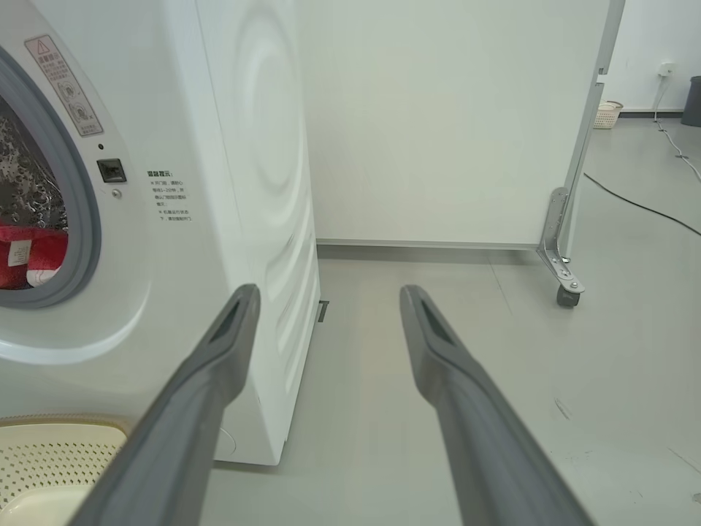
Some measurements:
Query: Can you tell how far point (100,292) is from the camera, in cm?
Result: 38.2
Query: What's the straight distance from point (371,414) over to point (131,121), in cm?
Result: 55.8
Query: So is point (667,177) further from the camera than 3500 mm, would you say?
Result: No
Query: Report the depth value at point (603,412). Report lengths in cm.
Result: 61.9
